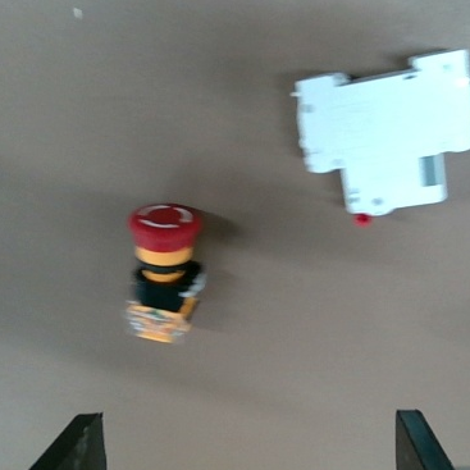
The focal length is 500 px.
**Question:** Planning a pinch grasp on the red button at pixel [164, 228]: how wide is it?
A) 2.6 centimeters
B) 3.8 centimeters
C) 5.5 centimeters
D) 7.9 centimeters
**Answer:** B

